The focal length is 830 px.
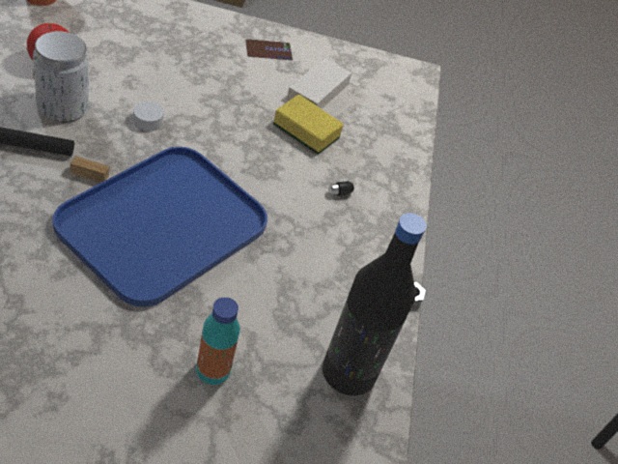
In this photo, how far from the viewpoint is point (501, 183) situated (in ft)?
8.35

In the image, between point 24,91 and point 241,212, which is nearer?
point 241,212

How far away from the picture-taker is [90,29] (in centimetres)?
149.1

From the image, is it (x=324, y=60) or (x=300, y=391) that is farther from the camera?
(x=324, y=60)

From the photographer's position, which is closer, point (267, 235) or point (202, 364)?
point (202, 364)

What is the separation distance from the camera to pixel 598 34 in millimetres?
3248

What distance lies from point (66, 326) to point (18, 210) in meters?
0.21

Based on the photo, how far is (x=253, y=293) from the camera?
1170mm

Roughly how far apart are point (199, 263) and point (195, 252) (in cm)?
2.0

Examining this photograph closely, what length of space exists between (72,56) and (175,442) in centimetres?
60.6

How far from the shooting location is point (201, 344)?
3.345ft

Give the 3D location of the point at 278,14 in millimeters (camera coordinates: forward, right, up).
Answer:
(2913, -107, 768)

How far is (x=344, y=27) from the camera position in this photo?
2937 millimetres

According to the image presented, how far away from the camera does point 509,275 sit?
2.29 m

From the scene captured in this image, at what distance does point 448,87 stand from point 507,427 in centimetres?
128.5

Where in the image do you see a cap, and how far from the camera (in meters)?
[148,116], 1.337 meters

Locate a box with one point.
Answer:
(321,83)

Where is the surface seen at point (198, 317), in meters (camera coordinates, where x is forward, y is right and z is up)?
(1.125, -0.151, -0.116)

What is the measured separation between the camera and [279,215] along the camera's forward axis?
4.199 feet
